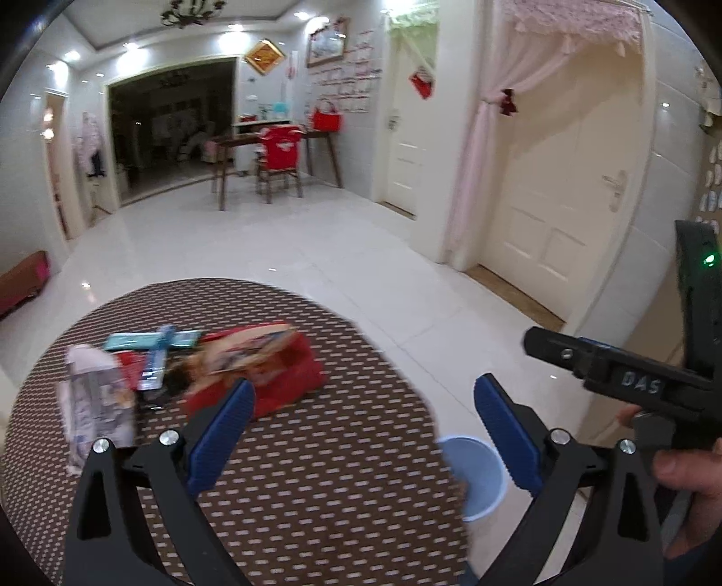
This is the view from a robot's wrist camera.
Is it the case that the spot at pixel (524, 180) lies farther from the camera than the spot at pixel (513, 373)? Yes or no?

yes

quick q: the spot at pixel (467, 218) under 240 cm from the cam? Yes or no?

yes

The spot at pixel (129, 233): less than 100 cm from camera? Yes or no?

no

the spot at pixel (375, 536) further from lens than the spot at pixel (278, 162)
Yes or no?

no

